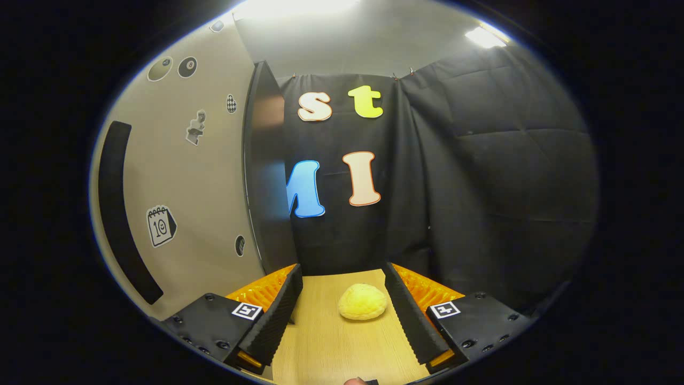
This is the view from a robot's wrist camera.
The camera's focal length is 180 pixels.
- Measure the straight-line distance from the spot at column 341, row 158 to the spot at column 373, row 260.
(A) 0.634 metres (B) 1.204 metres (C) 0.334 metres
- A
- Range to the spot at column 250, row 215?
(A) 0.322 metres (B) 0.493 metres
- A
- For the log: distance between the spot at column 250, row 215 and the spot at column 309, row 77?
(A) 0.532 metres (B) 1.024 metres
- B
- How far off is the spot at column 359, row 216 from whoever took this picture?
(A) 0.526 metres (B) 0.837 metres
- B
